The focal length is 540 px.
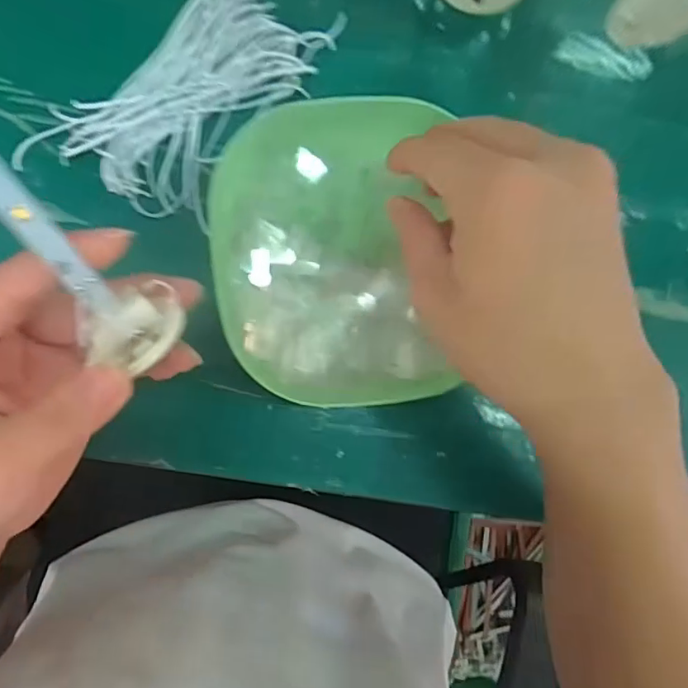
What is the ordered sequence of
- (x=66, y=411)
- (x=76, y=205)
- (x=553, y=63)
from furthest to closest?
(x=553, y=63)
(x=76, y=205)
(x=66, y=411)

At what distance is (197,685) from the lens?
0.753ft

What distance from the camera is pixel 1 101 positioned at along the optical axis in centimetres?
26.1

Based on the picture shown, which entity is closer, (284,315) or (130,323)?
(130,323)

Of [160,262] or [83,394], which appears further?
[160,262]

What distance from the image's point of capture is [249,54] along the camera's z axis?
0.29 m

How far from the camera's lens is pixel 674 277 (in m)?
0.35

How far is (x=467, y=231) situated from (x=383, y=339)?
0.09m

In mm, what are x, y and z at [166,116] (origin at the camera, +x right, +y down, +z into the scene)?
(-90, -111, 274)

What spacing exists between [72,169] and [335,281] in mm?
142

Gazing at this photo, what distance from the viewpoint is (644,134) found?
352 mm

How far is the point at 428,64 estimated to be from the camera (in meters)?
0.36

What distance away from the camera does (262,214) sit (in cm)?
28.0

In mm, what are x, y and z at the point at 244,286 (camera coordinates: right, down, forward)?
(-52, -27, 270)

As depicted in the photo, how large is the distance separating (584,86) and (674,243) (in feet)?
0.34

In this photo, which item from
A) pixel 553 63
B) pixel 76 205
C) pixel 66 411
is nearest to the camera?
pixel 66 411

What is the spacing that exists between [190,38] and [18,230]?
0.562 feet

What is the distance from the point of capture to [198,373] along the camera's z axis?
0.881 feet

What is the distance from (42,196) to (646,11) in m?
0.28

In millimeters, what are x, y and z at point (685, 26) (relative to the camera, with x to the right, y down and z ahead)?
(139, -129, 269)

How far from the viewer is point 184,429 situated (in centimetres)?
26.6

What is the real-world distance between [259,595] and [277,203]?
0.23 metres

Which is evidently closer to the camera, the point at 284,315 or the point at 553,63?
the point at 284,315
